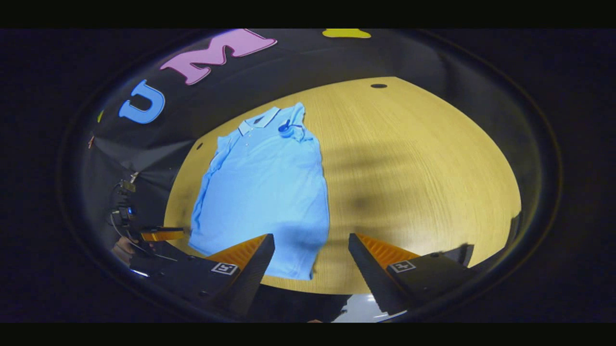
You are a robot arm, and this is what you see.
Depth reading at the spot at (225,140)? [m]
0.524 meters
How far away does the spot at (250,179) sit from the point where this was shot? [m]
0.337 meters
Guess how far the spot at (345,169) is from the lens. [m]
0.268 meters
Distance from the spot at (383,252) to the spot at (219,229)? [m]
0.320 meters
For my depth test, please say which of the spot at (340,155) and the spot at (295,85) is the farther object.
the spot at (295,85)
